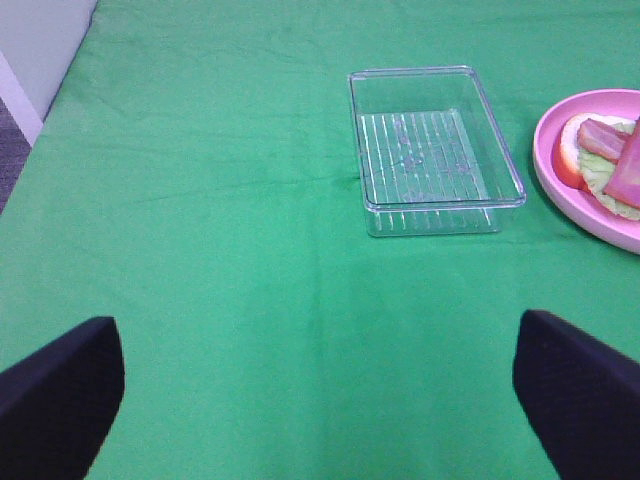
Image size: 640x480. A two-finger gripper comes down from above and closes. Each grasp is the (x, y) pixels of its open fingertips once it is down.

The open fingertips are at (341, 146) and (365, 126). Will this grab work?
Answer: No

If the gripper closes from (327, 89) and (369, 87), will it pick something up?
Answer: No

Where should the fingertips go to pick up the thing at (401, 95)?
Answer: [[334, 143], [375, 151]]

